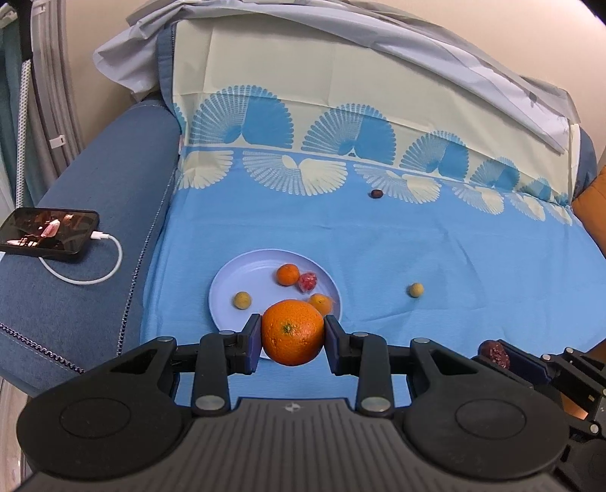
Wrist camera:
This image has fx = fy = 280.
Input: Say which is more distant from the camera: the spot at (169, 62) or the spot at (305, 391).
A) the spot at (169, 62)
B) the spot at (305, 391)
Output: A)
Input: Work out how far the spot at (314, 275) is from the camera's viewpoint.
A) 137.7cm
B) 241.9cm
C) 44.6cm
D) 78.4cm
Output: C)
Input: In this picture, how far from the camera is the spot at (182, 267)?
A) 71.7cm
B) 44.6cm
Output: B)
